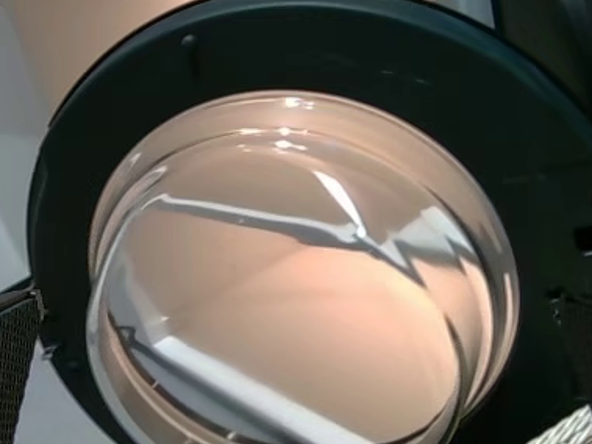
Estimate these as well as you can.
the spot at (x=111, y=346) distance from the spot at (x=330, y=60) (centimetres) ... 23
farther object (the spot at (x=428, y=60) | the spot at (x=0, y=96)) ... spot at (x=0, y=96)
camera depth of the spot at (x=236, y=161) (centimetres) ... 36
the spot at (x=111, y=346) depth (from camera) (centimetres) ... 40
